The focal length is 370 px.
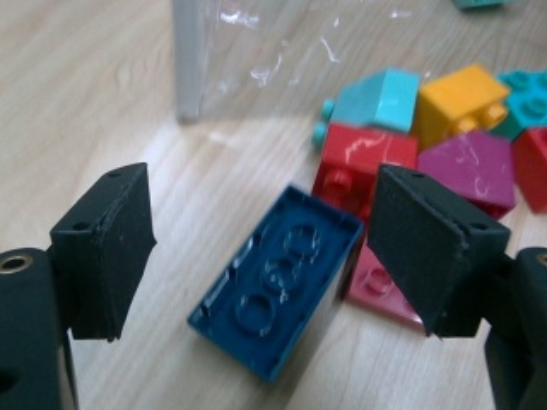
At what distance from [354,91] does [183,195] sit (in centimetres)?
8.6

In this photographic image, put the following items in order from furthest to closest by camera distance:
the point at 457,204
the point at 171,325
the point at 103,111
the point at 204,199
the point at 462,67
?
the point at 462,67, the point at 103,111, the point at 204,199, the point at 171,325, the point at 457,204

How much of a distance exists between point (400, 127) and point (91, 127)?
0.14 meters

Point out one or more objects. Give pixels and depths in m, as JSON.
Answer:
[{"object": "dark blue brick", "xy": [274, 296], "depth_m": 0.124}]

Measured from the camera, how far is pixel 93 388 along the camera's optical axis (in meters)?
0.12

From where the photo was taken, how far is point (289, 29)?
0.22m

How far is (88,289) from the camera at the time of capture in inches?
2.86

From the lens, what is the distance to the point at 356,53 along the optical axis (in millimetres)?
210

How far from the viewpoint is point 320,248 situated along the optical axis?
134 millimetres

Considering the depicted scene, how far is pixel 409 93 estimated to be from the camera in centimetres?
14.9

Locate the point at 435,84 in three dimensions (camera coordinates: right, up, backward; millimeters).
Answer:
(63, 48, -153)

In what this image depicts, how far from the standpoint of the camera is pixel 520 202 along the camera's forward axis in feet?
0.54

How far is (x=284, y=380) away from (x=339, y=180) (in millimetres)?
69

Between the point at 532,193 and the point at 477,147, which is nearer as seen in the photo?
the point at 477,147

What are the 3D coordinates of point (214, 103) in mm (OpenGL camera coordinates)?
(-30, 51, -183)

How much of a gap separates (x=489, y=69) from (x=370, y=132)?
0.388 ft

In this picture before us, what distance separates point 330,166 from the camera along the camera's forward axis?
5.20 inches

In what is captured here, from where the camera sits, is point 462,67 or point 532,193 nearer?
point 532,193
